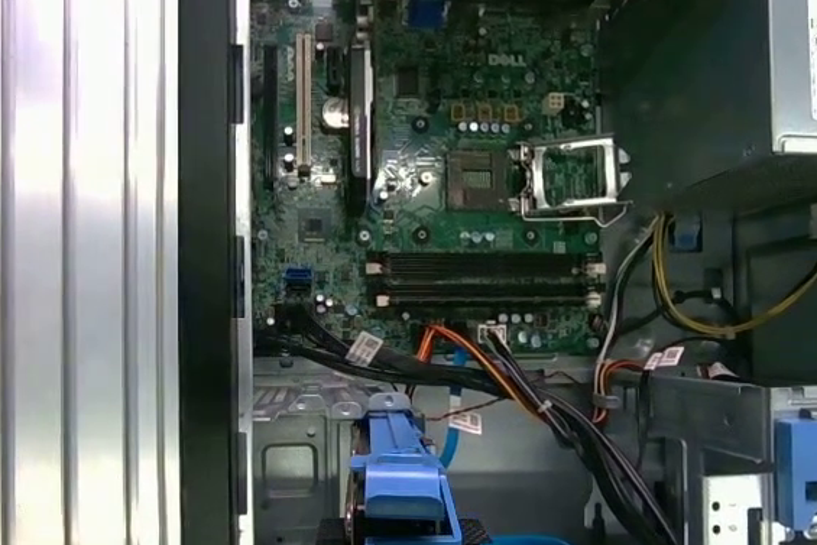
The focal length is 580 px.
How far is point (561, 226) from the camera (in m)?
0.394
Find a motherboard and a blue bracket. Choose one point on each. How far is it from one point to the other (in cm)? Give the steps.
Motherboard: pixel (396, 101), depth: about 38.7 cm
Blue bracket: pixel (798, 437), depth: about 24.2 cm
Gap across the image: about 25.7 cm
Depth gap = 38.7 - 24.2 = 14.5 cm
Distance = sqrt(gap across the image^2 + depth gap^2) = sqrt(25.7^2 + 14.5^2) = 29.5 cm
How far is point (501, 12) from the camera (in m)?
0.394
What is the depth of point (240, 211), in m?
0.225
